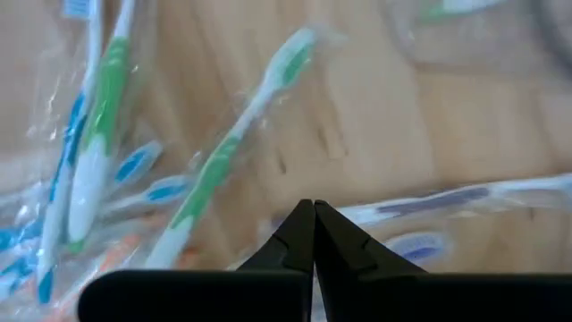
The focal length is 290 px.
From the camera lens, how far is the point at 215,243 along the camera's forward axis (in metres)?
0.183

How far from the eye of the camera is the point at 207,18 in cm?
15.1

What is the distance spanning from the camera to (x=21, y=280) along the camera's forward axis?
17.3cm

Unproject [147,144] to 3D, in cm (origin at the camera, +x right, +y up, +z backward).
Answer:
(-8.1, 1.0, -16.9)

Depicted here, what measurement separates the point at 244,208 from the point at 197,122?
0.188 ft

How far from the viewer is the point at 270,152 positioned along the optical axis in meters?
0.166

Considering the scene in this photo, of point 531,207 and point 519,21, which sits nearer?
point 519,21

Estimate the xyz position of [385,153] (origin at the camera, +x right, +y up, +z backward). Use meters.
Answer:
(0.055, 0.005, -0.160)

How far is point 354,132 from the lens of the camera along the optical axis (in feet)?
0.522

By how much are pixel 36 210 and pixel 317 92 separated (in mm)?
184

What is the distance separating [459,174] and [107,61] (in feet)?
0.656

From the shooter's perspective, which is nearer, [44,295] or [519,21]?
[519,21]

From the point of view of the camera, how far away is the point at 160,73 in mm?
160

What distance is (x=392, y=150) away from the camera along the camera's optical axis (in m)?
0.160

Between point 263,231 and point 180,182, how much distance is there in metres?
0.057

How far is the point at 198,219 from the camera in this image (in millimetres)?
166

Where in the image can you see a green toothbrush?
(223, 156)
